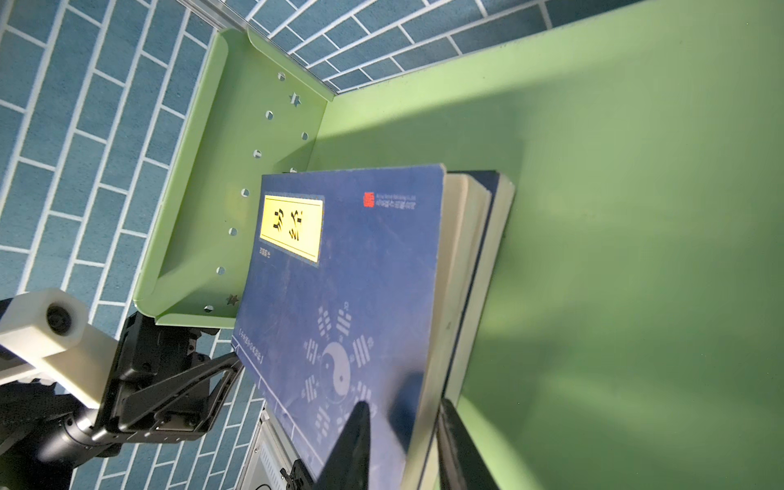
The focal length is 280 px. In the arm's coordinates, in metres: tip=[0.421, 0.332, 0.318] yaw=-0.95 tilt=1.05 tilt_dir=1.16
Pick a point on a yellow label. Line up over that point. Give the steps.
Yellow label: at (292, 217)
Where the gripper would land: (395, 414)
Gap right in the picture ≈ -0.077 m
Gap up in the picture ≈ 0.095 m
Picture right, in the arm's axes = (cos(yaw), sin(yaw)) = (cos(-0.95), sin(-0.95)) = (0.582, -0.813)
Picture up, in the arm's axes = (-sin(yaw), cos(yaw)) = (0.813, 0.582)
Move = gap right × picture right + gap up × picture up = -0.077 × (0.582, -0.813) + 0.095 × (0.813, 0.582) = (0.032, 0.118) m
Target = tip + move = (0.421, 0.332) + (0.032, 0.118) = (0.453, 0.450) m
Distance to move = √(0.032² + 0.118²) = 0.122 m
Already lined up (within 0.02 m)? 0.122 ≥ 0.02, so no
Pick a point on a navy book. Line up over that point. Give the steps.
Navy book: at (330, 341)
Where the gripper would land: (395, 414)
Gap right in the picture ≈ -0.042 m
Gap up in the picture ≈ 0.025 m
Picture right, in the arm's axes = (cos(yaw), sin(yaw)) = (cos(-0.95), sin(-0.95)) = (0.582, -0.813)
Picture up, in the arm's axes = (-sin(yaw), cos(yaw)) = (0.813, 0.582)
Move = gap right × picture right + gap up × picture up = -0.042 × (0.582, -0.813) + 0.025 × (0.813, 0.582) = (-0.004, 0.049) m
Target = tip + move = (0.421, 0.332) + (-0.004, 0.049) = (0.417, 0.381) m
Distance to move = √((-0.004)² + 0.049²) = 0.049 m
Already lined up (within 0.02 m)? 0.049 ≥ 0.02, so no
